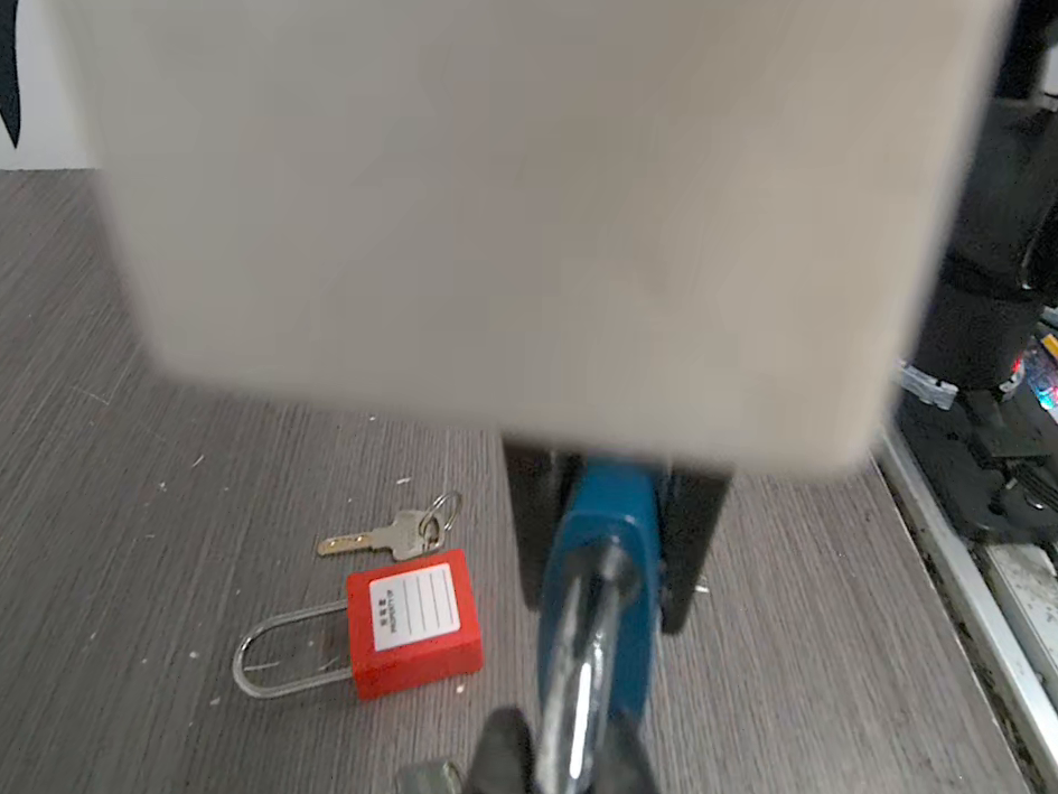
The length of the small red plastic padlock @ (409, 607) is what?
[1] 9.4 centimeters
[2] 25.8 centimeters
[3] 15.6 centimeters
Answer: [1]
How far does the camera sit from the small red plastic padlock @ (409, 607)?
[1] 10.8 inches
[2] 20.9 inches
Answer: [1]
